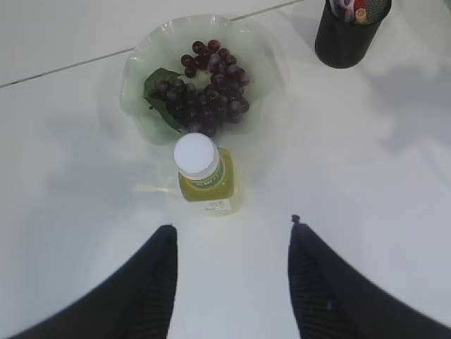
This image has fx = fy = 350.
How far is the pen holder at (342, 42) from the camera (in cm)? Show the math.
Physical size ≈ 7.6 cm
Edge pixels: (320, 22), (373, 36)
Size in the image = √((373 - 320)² + (36 - 22)²) = 55 px
Depth = focal length × physical size / size in the image = 350 × 7.6 / 55 = 48.4 cm
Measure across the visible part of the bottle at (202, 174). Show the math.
Physical size ≈ 5.9 cm
Edge pixels: (179, 179), (233, 168)
Size in the image = √((233 - 179)² + (179 - 168)²) = 55 px
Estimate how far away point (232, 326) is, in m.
0.447
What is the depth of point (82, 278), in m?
0.485
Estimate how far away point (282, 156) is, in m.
0.508
